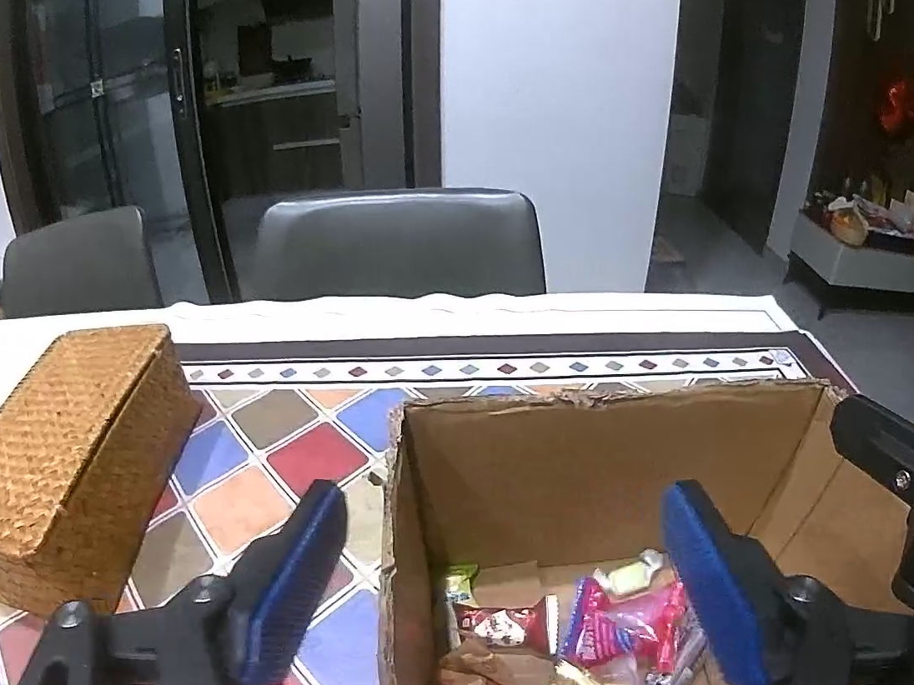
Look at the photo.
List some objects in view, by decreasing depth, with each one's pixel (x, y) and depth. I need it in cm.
- red balloon: [894, 115], 167.7 cm
- gray chair: [415, 242], 61.6 cm
- green snack packet: [459, 578], 27.7 cm
- red candy wrapper: [499, 627], 24.6 cm
- red candy wrapper: [650, 626], 23.8 cm

